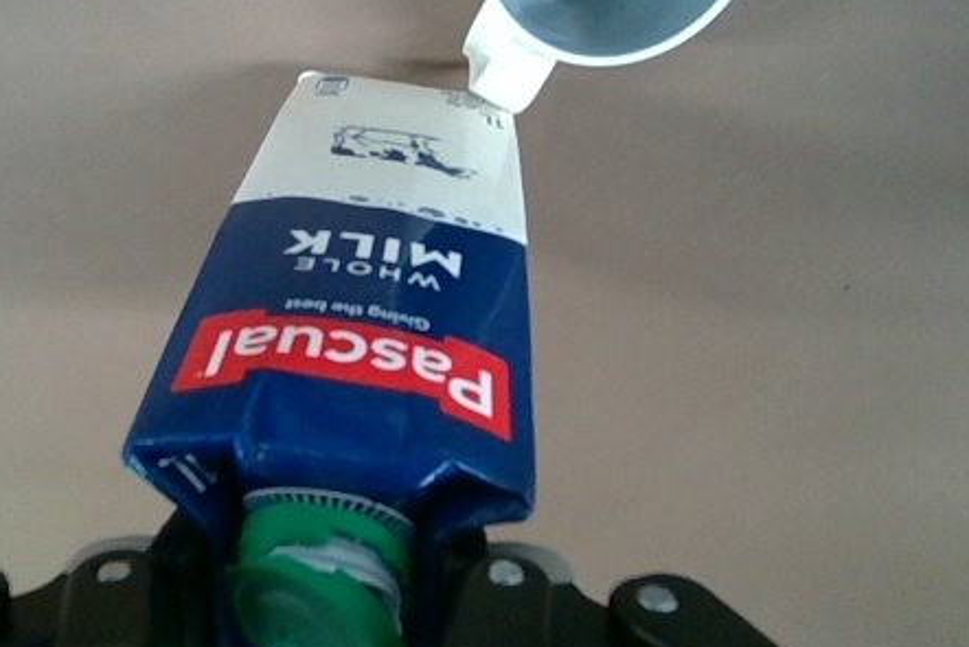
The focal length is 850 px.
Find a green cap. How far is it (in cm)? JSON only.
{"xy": [327, 608], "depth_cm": 12.1}
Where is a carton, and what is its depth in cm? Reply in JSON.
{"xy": [362, 312], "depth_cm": 15.6}
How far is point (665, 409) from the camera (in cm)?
40.8
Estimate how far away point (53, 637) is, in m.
0.10
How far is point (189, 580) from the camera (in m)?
0.13
